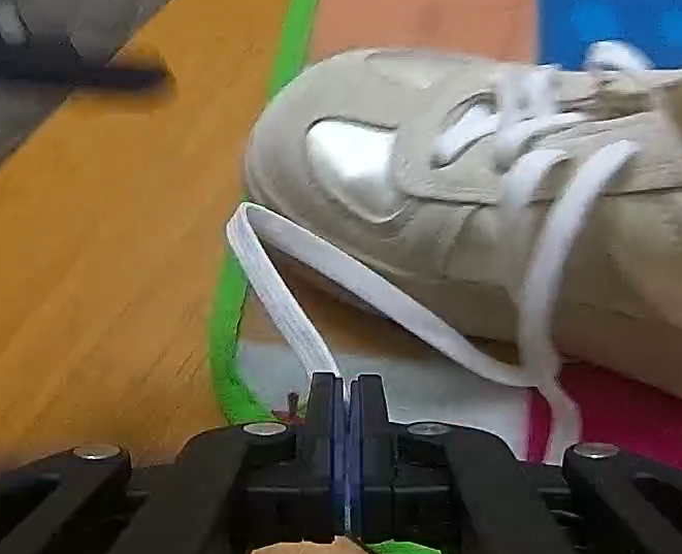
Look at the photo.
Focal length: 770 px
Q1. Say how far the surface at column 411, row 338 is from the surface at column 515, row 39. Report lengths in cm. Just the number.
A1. 18.0

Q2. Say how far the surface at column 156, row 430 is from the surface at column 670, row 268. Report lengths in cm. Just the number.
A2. 18.6

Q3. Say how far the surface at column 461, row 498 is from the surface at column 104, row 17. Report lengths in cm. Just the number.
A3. 61.5

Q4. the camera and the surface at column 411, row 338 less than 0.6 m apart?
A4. Yep

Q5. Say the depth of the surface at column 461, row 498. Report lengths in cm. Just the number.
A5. 8.2

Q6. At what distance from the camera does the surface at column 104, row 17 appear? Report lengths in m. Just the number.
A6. 0.606

